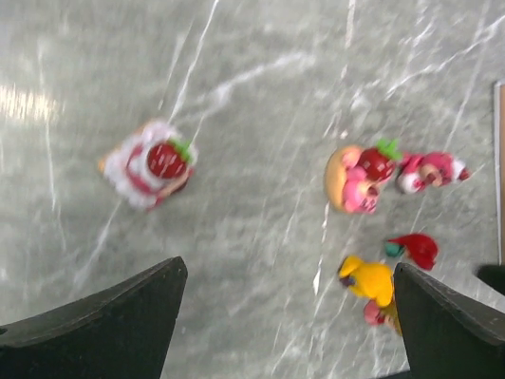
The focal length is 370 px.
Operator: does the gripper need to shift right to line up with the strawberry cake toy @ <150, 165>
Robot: No
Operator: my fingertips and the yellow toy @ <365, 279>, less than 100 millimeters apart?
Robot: No
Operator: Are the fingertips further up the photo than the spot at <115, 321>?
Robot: Yes
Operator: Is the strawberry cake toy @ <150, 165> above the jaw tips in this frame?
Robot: Yes
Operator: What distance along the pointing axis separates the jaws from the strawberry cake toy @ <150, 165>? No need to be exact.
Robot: 65 millimeters
